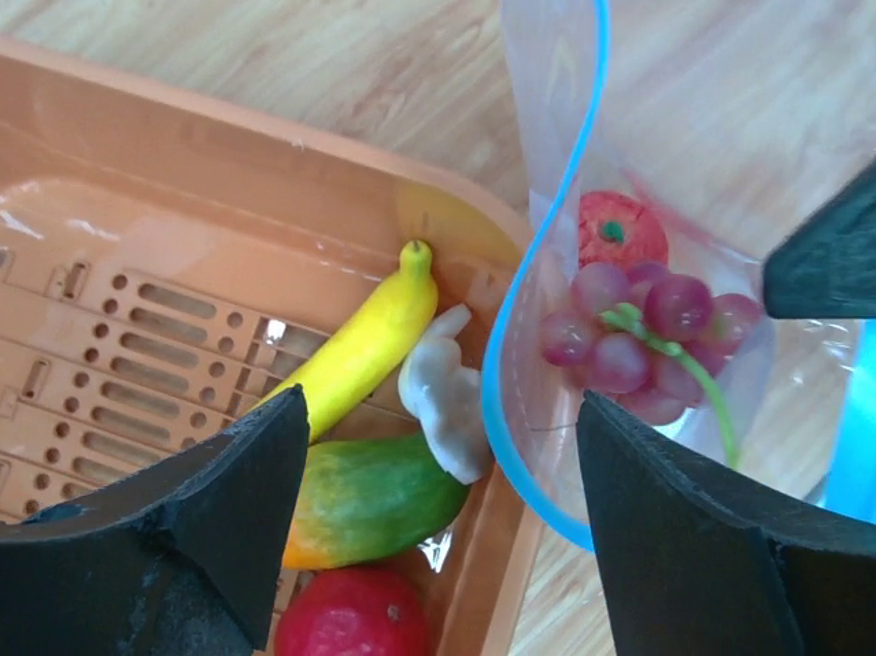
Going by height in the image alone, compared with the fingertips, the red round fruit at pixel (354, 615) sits lower.
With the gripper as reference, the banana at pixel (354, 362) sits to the left.
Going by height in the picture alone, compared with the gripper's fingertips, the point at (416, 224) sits higher.
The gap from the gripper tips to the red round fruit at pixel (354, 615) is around 17.2 cm.
